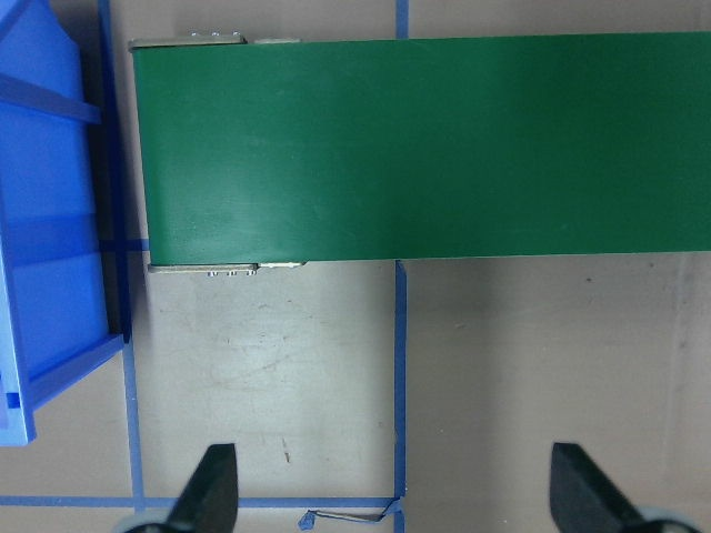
Camera view: the blue bin at (56, 339) left or right of the gripper? I'd say left.
how far do the fingers have to go forward to get to the blue bin at (56, 339)
Report lengths in inches. Still 8 inches.
